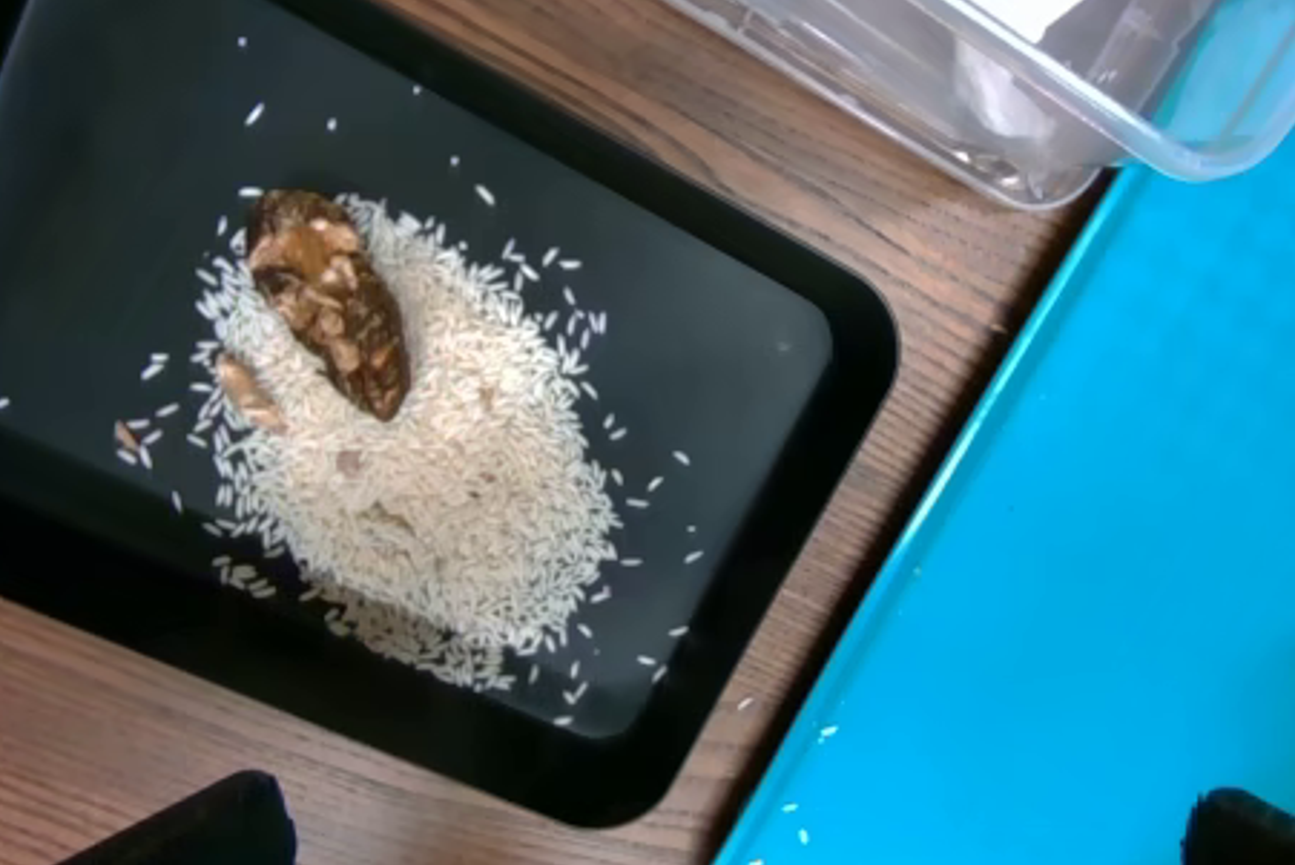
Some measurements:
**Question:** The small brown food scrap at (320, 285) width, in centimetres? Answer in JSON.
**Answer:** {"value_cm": 2.7}

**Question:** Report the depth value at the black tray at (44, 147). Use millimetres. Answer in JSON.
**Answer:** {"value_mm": 259}

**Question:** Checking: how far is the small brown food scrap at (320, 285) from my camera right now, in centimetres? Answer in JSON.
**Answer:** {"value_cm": 25.5}

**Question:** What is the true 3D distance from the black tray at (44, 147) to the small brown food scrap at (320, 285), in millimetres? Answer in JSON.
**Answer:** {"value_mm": 89}

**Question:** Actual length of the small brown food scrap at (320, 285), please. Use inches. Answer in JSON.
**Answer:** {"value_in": 2.8}

